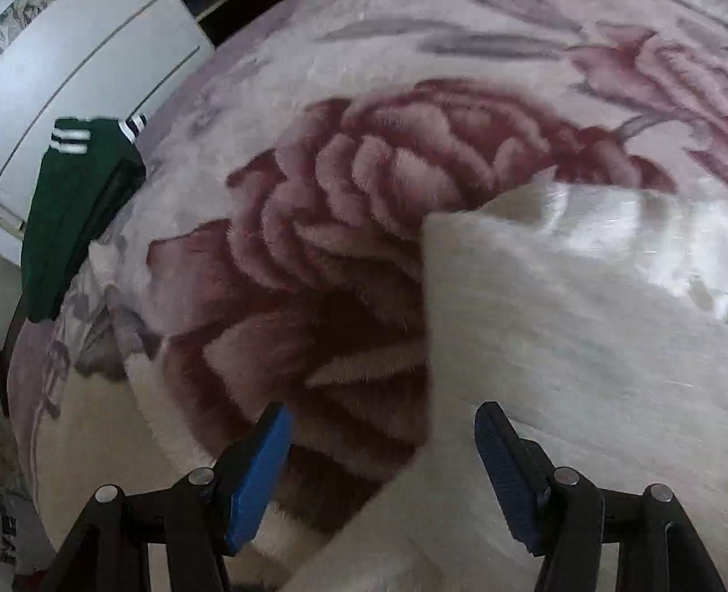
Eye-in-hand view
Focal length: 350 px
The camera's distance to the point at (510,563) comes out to 12 centimeters.
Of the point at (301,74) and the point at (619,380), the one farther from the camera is the point at (301,74).
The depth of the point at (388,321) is 22 centimeters.
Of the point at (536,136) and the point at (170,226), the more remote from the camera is the point at (170,226).
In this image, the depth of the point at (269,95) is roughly 38 centimeters.
